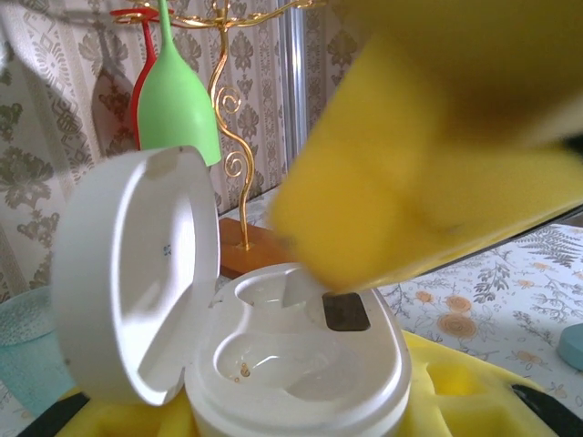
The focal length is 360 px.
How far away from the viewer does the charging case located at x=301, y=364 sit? Around 0.06 m.
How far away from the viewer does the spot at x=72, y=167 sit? Around 0.46 m.
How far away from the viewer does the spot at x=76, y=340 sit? Around 0.04 m.
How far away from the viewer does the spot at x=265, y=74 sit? Around 0.76 m.
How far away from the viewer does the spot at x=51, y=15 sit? Around 0.41 m.
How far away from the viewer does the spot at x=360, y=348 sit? Around 0.06 m.
